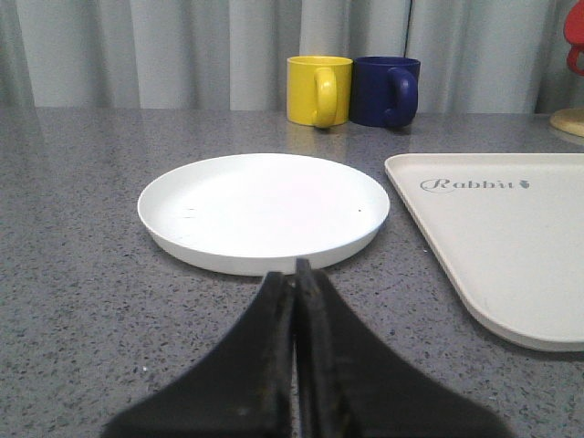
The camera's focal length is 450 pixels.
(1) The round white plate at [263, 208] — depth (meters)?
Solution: About 0.358 meters from the camera.
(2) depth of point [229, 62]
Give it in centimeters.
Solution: I'd say 64.6 centimeters.
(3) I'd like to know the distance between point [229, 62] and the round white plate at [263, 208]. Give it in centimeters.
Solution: Best guess: 35.9 centimeters.
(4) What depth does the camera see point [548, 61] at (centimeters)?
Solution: I'd estimate 65.2 centimeters.
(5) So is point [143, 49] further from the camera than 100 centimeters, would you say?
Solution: no
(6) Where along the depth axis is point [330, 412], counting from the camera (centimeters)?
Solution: Estimated at 7.0 centimeters.
